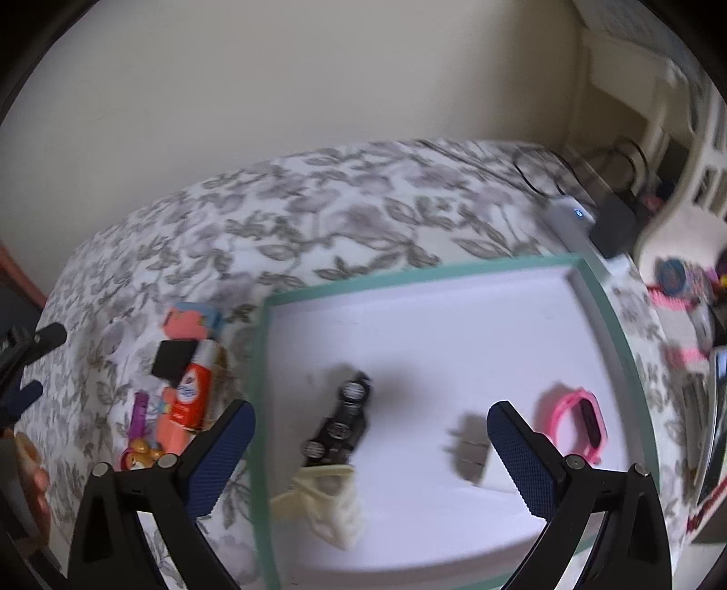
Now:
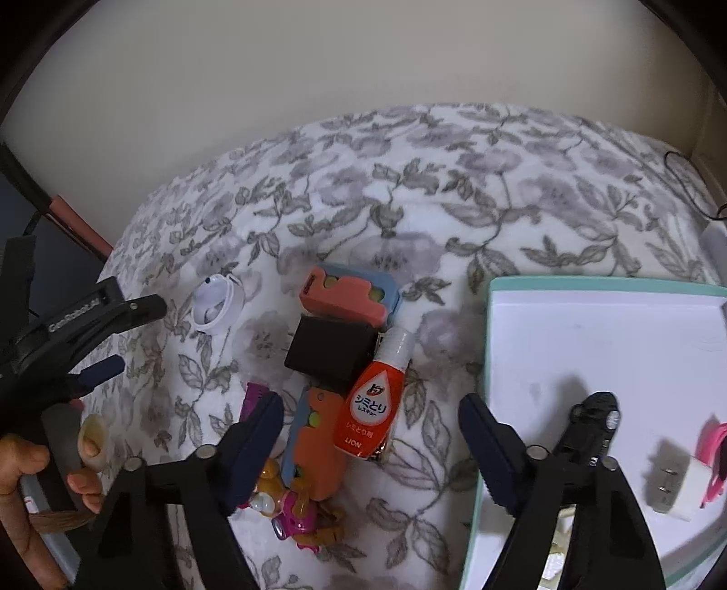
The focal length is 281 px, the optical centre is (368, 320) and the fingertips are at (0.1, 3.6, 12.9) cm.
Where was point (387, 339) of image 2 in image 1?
[199, 348]
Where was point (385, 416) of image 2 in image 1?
[196, 397]
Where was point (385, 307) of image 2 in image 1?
[207, 328]
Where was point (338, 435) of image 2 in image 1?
[171, 413]
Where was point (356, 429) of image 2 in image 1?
[178, 407]
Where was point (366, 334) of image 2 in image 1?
[190, 346]
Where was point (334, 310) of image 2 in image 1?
[179, 334]
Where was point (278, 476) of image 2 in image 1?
[148, 451]
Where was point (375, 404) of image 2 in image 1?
[189, 389]
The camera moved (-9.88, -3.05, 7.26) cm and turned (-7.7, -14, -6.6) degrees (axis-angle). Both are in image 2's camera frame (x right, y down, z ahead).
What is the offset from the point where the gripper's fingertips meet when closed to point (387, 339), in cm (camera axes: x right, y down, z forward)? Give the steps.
Same point in image 1: (199, 348)
Lens distortion: too large to triangulate
Depth ~ 15.8 cm
Right of the camera = (x - centre x) * depth / focal length = (387 - 368) * 15.8 / 281 = 1.1 cm
Down from the camera = (y - centre y) * depth / focal length = (339 - 320) * 15.8 / 281 = 1.1 cm
Offset = (right, down, depth) - fingertips = (1.1, 1.1, 15.8) - (0.1, 3.6, 12.9) = (1.0, -2.5, 2.9) cm
Between the fingers? no
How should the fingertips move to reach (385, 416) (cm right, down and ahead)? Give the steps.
Same point in image 1: (196, 397)
Lens distortion: too large to triangulate
Depth ~ 14.2 cm
Right of the camera ~ 0.9 cm
Down from the camera ~ 5.1 cm
Offset = (right, down, depth) - fingertips = (0.9, 5.1, 14.2) - (0.1, 3.6, 12.9) = (0.8, 1.5, 1.3) cm
Between the fingers? maybe
